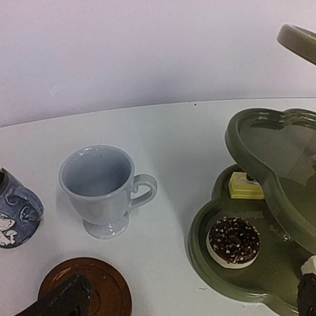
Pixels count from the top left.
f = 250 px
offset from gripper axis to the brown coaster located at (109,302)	Left by 0.095 m, then down by 0.148 m
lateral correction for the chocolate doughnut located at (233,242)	Right
